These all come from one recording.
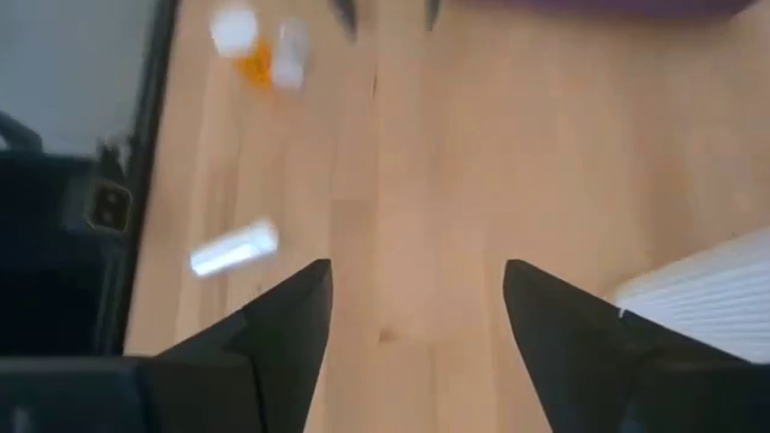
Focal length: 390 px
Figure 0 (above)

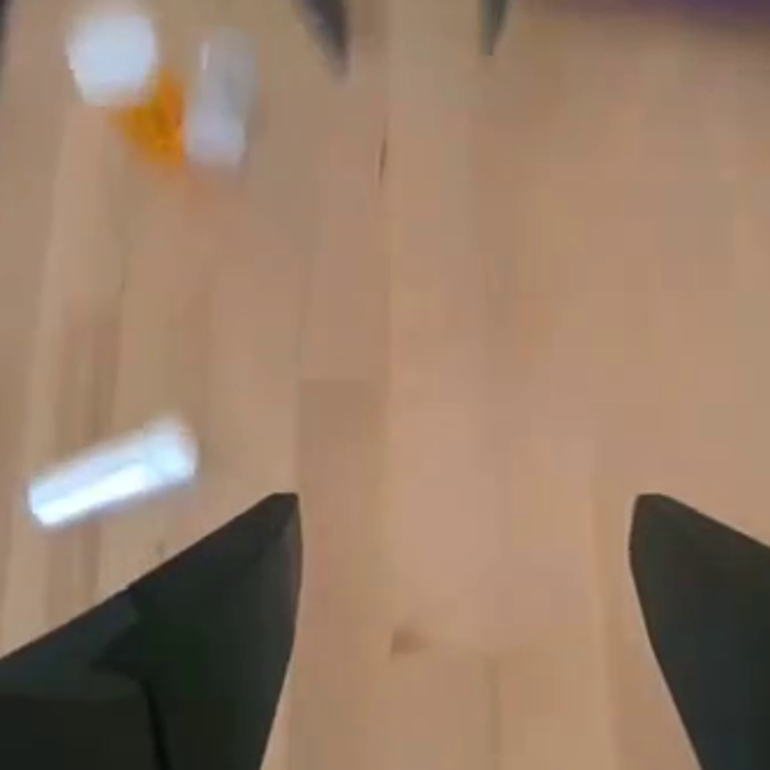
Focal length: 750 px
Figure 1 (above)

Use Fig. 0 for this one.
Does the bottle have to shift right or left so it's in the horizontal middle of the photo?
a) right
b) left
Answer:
a)
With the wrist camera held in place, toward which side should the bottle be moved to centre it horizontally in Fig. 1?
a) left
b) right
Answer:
b)
